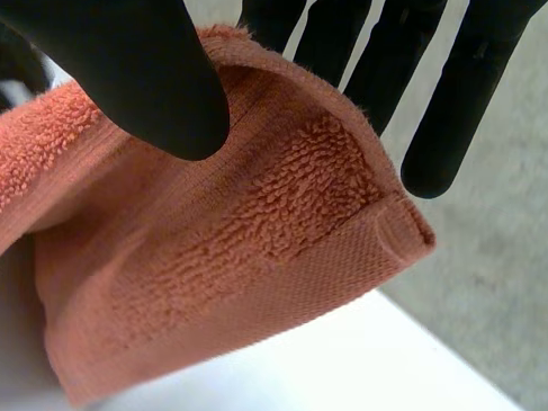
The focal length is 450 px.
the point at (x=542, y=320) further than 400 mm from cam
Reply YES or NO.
YES
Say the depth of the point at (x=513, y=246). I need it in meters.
0.579 m
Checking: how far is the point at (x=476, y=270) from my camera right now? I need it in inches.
23.9 in
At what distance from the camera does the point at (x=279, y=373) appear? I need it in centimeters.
40.2 cm
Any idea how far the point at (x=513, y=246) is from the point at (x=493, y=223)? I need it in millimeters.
39 mm
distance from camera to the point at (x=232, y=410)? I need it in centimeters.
34.6 cm
